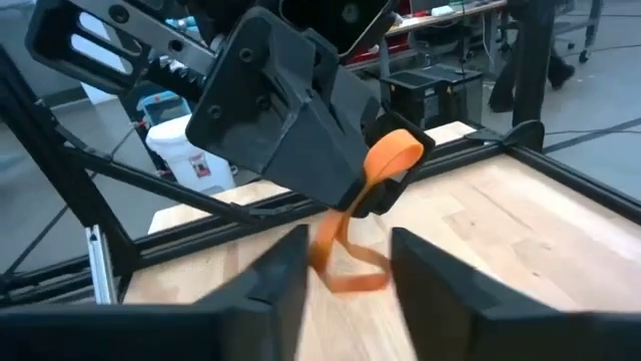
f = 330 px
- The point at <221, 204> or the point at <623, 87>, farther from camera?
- Checking the point at <221, 204> against the point at <623, 87>, the farther from the camera turns out to be the point at <623, 87>.
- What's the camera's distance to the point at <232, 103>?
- In camera coordinates, the point at <232, 103> has a depth of 13 cm.
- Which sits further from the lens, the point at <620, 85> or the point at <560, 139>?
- Comparing the point at <620, 85> and the point at <560, 139>, the more distant object is the point at <620, 85>.
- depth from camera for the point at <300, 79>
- The distance between the lens and the point at <300, 79> is 13 cm.
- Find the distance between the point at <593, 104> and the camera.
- The point at <593, 104> lies at roughly 248 cm from the camera.
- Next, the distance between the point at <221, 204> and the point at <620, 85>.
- Going straight from the point at <221, 204> to the point at <620, 85> covers 346 cm.
